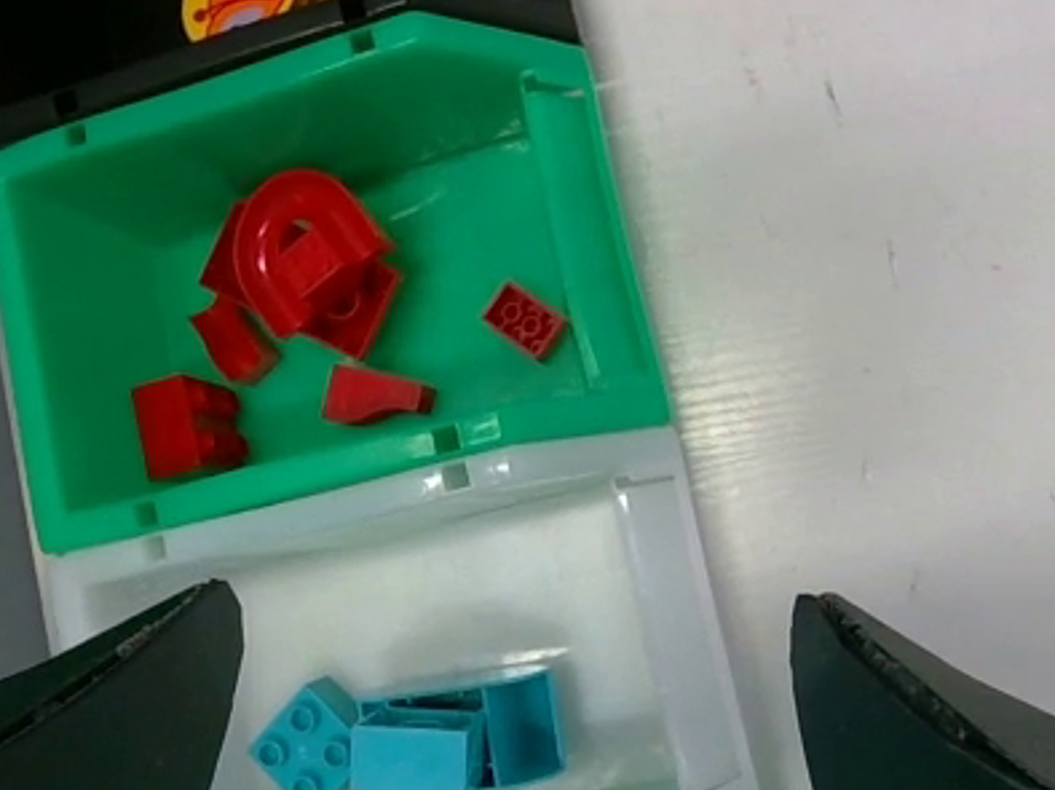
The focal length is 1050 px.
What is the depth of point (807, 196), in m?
0.34
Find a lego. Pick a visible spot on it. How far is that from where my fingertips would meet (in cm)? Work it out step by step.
Where the fingertips would meet: at (511, 608), depth ≈ 14.9 cm
Lego: at (303, 751), depth ≈ 34.2 cm
Ahead = object depth − fingertip depth = 34.2 − 14.9 = 19.3 cm
Right of the fingertips ≈ -7.6 cm
Down from the fingertips ≈ 7.0 cm
Total distance = √(ahead² + right² + down²) = √(19.3² + (-7.6)² + 7.0²) = 21.9 cm
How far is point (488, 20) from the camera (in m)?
0.30
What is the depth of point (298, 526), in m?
0.28
